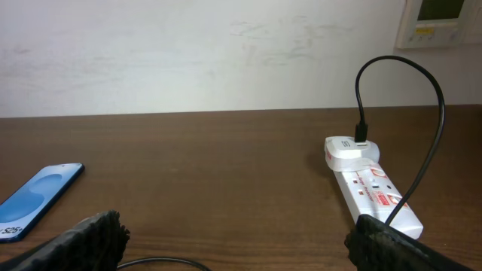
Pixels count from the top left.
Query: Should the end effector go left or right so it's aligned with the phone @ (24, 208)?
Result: left
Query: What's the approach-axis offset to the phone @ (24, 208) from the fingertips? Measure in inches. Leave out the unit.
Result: 7.7
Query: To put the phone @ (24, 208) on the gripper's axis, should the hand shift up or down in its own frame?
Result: down
